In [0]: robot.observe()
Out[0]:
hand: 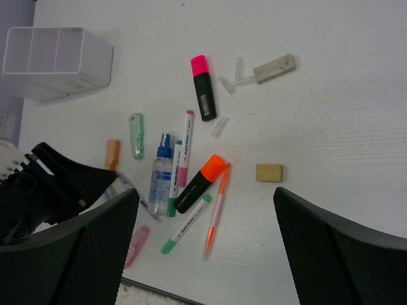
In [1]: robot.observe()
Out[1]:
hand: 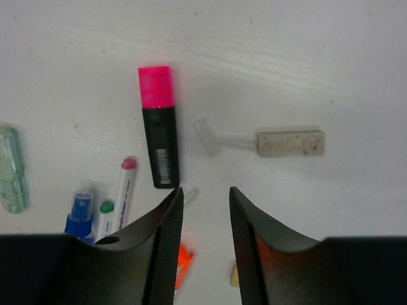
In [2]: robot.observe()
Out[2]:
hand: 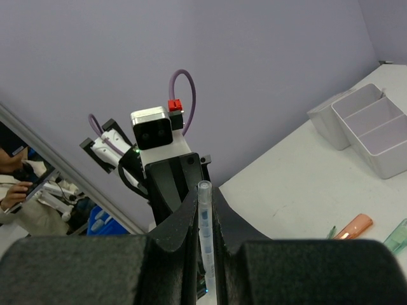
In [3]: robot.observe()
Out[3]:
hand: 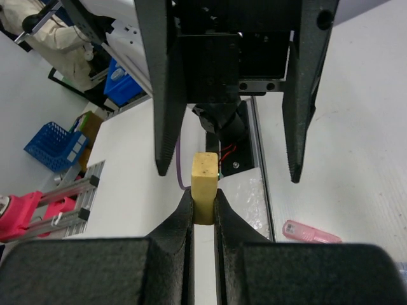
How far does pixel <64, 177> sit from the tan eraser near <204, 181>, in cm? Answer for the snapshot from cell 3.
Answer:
227.8
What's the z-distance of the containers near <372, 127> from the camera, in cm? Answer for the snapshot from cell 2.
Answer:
54.3
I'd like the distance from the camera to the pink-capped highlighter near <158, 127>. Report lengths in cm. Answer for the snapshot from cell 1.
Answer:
20.4
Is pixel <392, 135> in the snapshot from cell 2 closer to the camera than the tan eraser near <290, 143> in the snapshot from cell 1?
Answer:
nope
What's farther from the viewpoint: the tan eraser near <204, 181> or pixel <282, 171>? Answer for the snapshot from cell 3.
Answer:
pixel <282, 171>
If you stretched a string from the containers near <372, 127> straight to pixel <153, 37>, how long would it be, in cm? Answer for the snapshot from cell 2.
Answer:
59.9
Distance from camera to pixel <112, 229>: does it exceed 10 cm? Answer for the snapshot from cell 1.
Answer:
yep
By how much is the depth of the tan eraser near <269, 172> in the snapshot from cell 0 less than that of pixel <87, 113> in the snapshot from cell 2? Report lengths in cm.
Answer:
41.4
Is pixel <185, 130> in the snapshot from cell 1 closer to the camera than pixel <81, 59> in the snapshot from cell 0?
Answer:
yep
